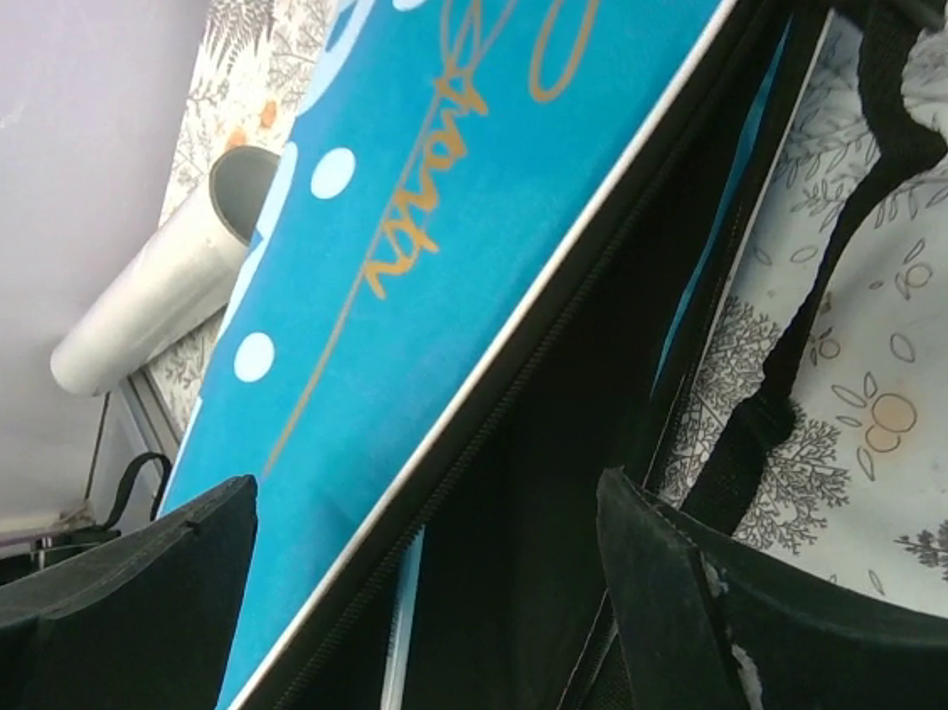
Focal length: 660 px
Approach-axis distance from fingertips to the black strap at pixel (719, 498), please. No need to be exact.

3 cm

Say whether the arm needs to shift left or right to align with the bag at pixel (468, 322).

Right

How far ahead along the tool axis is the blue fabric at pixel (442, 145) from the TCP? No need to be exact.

9 cm

